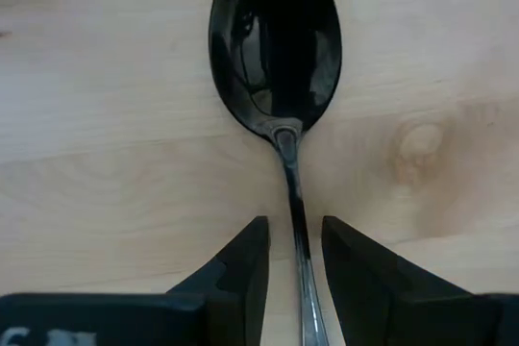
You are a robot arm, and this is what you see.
Query: I need the approach-axis distance from the fingertips to the spoon. [mm] A rough figure will do.
Result: 11 mm.
Query: Robot, how far up or down in your own frame do you need to shift to line up with the spoon in mm? A rough figure will do.
Result: 63 mm up.
Query: Relative to the gripper, how far over to the left or right is the spoon in mm? A rough figure will do.
Result: 6 mm to the left.
